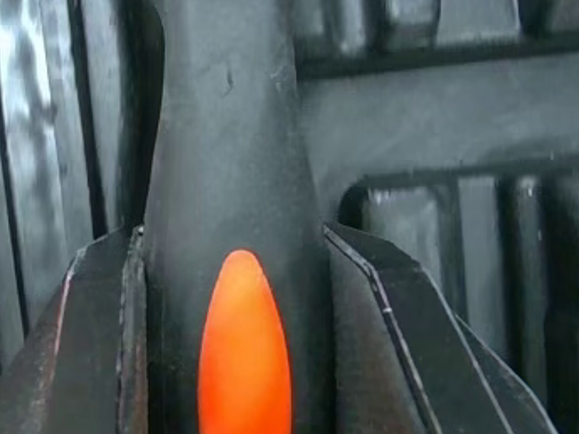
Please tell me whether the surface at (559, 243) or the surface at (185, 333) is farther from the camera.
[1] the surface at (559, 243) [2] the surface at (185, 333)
1
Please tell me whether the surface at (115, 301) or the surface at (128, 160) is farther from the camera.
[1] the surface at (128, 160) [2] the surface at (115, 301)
1
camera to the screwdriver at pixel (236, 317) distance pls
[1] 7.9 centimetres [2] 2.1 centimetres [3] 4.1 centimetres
1
